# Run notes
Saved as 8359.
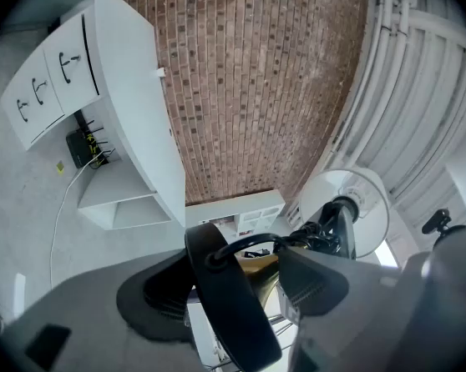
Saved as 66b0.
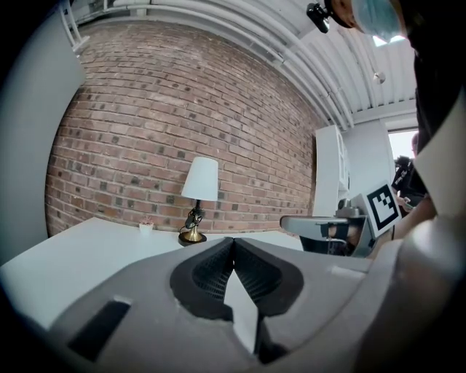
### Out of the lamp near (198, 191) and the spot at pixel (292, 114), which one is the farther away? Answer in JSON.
{"answer": "spot at pixel (292, 114)"}

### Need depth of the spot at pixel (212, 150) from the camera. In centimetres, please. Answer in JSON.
{"answer_cm": 60.4}

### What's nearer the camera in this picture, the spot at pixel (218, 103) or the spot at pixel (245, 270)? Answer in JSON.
{"answer": "spot at pixel (245, 270)"}

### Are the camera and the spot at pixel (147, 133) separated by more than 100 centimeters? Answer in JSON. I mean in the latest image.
{"answer": false}

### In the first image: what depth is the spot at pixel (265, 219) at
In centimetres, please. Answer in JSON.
{"answer_cm": 188.0}

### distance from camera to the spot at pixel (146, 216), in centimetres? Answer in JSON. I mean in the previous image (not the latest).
{"answer_cm": 85.2}

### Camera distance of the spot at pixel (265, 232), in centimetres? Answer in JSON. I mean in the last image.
{"answer_cm": 78.6}

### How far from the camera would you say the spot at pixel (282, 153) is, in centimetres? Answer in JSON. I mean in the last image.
{"answer_cm": 88.1}

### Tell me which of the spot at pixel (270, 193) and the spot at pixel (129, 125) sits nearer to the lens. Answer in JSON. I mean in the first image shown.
{"answer": "spot at pixel (129, 125)"}

